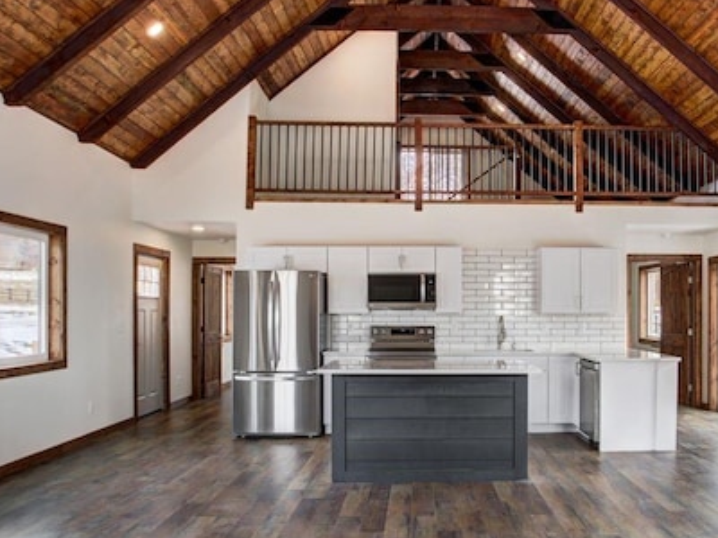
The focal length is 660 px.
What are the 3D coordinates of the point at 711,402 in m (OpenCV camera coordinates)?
(4.48, 1.70, 7.91)

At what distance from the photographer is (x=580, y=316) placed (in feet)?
23.4

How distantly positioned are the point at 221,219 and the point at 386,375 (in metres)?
3.38

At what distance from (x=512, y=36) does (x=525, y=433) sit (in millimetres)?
5644

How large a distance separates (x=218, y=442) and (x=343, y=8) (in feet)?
15.7

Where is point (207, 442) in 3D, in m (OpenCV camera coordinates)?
(-1.47, 1.71, 6.72)

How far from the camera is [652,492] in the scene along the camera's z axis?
4.45 metres

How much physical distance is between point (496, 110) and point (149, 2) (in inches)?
298

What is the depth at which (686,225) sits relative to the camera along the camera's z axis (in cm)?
727

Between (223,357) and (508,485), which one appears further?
(223,357)

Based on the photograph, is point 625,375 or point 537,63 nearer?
point 625,375

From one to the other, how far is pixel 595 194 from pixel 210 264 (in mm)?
5354

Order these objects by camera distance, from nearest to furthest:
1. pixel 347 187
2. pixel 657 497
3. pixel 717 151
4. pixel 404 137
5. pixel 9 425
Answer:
pixel 657 497
pixel 9 425
pixel 717 151
pixel 347 187
pixel 404 137

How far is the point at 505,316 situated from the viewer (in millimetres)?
7228

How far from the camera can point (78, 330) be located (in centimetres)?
665

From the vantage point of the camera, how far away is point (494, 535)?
3699 millimetres

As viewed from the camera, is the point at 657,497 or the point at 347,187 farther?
the point at 347,187

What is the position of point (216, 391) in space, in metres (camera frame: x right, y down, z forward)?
(-2.11, 1.87, 10.33)

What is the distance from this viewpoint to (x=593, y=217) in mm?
7185

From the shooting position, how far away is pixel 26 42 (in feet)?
17.2

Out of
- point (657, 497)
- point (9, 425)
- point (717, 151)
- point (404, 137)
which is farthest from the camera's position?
point (404, 137)

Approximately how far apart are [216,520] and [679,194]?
18.6 feet

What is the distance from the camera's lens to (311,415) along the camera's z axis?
684 cm
